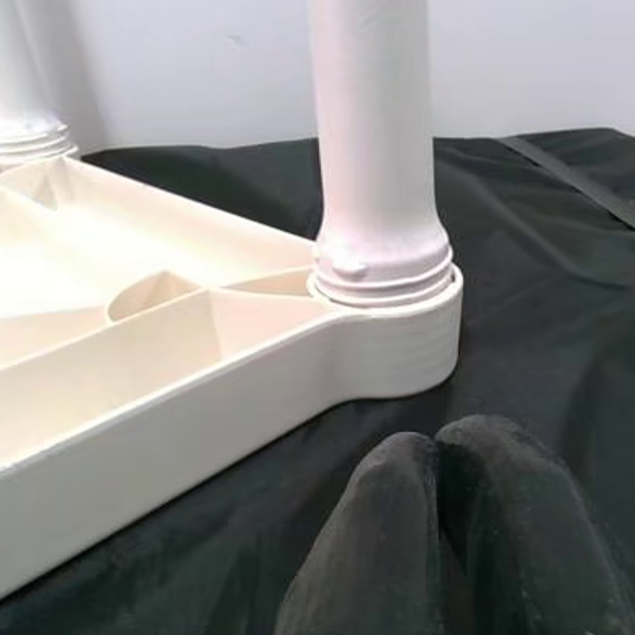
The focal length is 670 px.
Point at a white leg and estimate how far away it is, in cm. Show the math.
Location: (383, 252)
Endpoints: (321, 153), (431, 151)
Apparent size = √((431 − 321)² + (153 − 151)²) = 110 px
Actual size ≈ 3.0 cm
Depth = focal length × actual size ÷ apparent size = 670 × 3.0 ÷ 110 = 18.3 cm
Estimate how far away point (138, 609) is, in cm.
14.4
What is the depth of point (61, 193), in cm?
34.1
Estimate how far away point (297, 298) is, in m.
0.201
